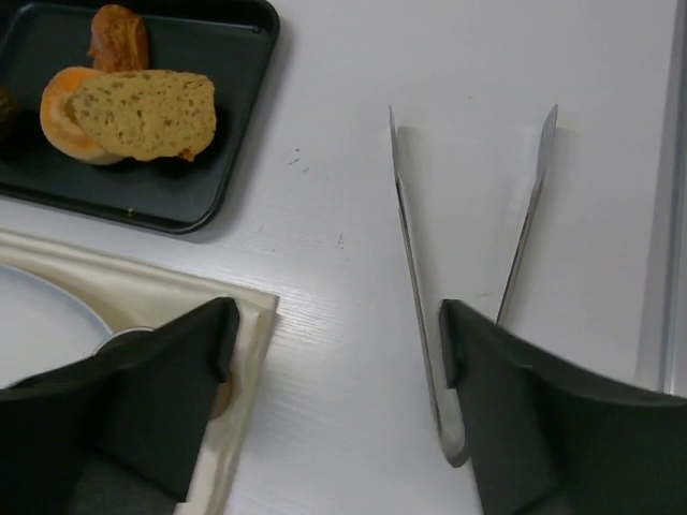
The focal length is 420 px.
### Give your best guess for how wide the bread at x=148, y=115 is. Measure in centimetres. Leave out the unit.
7.6

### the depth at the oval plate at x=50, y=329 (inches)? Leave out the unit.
14.0

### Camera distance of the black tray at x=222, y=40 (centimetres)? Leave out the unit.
41.7

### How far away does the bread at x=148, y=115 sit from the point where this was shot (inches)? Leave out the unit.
13.9

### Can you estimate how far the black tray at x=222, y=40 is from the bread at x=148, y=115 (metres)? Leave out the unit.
0.124

